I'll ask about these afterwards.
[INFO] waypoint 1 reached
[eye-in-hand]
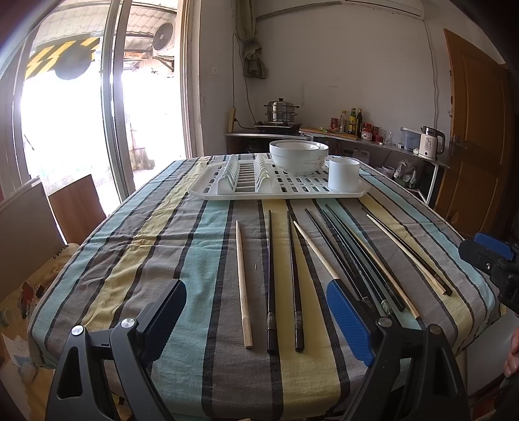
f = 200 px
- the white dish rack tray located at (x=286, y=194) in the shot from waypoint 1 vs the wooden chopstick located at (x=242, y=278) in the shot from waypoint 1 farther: the white dish rack tray
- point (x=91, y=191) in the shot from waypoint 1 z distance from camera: 78.4 cm
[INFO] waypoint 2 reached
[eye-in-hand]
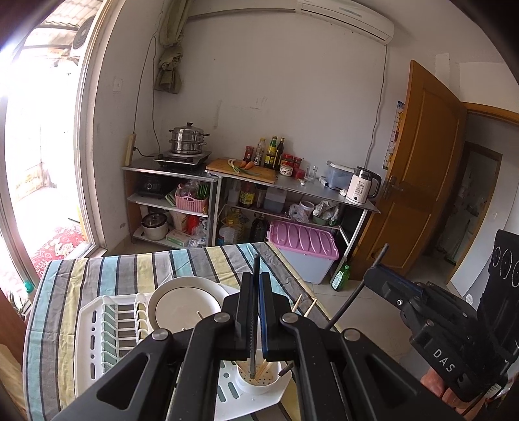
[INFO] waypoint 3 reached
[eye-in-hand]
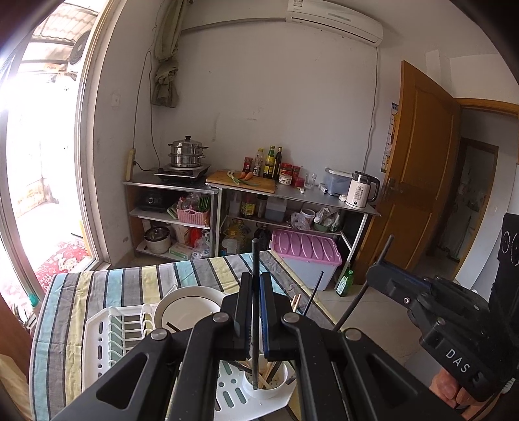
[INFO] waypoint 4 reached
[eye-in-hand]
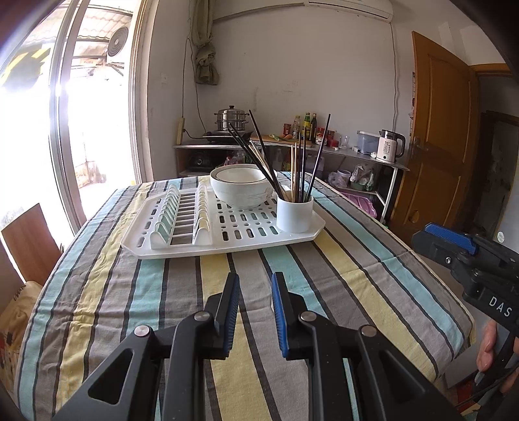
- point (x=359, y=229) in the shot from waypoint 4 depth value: 40.8 cm
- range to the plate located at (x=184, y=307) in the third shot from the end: 32.5 cm
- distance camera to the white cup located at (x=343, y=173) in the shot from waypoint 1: 36.6 cm
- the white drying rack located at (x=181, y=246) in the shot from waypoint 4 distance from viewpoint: 31.8 cm
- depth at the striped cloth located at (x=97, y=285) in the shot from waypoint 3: 38.4 cm
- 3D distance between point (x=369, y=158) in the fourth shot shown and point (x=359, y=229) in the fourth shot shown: 110.5 cm
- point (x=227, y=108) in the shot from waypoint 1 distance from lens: 148.8 cm
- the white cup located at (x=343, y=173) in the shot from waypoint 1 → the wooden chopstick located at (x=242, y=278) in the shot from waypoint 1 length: 29.6 cm
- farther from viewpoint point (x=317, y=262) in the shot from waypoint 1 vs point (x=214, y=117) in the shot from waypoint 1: point (x=214, y=117) in the shot from waypoint 1
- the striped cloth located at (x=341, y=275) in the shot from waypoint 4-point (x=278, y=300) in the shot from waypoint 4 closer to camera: point (x=278, y=300) in the shot from waypoint 4
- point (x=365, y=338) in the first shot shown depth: 6.1 cm
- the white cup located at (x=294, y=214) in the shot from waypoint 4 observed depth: 34.7 cm
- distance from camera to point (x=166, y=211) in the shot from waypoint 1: 34.5 cm
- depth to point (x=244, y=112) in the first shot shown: 168.5 cm
